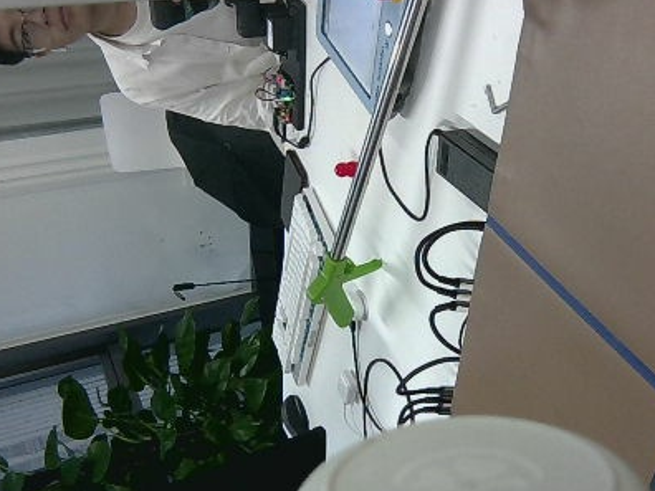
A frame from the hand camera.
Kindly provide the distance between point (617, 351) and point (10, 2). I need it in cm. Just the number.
41.7
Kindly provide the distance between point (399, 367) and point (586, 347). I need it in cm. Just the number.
52.4
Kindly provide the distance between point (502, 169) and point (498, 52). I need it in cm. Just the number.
15.4
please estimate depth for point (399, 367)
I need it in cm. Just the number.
105.4
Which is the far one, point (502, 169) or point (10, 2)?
point (502, 169)
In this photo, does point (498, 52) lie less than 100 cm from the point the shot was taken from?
Yes.
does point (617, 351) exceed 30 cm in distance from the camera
Yes.
